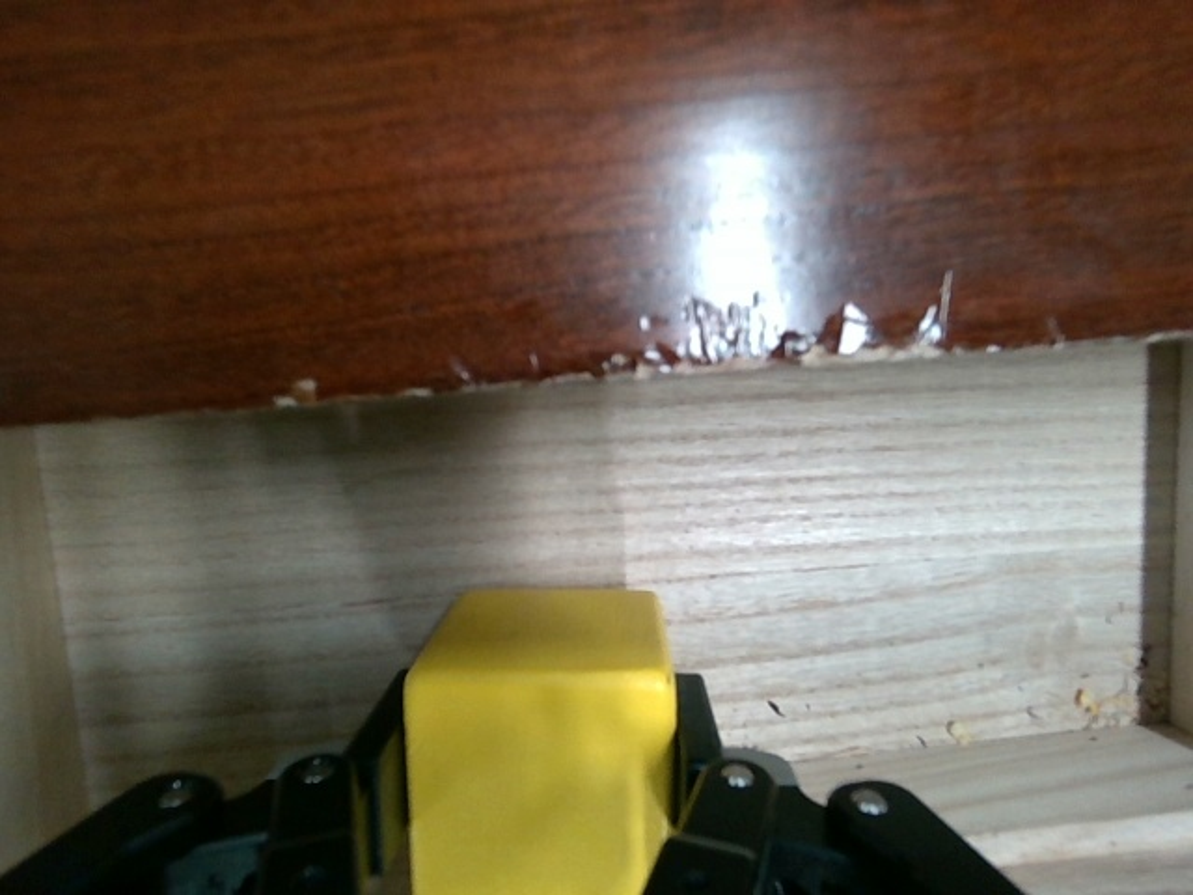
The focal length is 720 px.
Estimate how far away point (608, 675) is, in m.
0.132
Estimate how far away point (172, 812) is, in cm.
10.4
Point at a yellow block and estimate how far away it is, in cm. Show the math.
Position in the image: (541, 690)
Edge pixels: (407, 743), (671, 743)
Apparent span = 671 - 407 = 264 px
Actual span ~ 4.8 cm
Depth = focal length * actual span / apparent span = 720 * 4.8 / 264 = 13.1 cm
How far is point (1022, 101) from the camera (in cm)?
10.2
